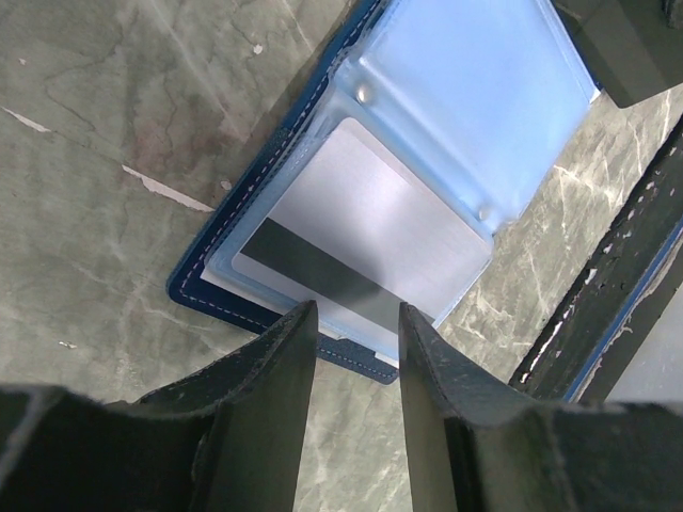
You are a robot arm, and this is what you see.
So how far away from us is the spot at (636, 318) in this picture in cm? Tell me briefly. Its depth is about 29.3 centimeters.
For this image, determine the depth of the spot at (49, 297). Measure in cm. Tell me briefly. 11.9 centimeters or so.
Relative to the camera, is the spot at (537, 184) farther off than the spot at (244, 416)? Yes
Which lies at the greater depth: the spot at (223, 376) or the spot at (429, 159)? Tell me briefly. The spot at (429, 159) is further.
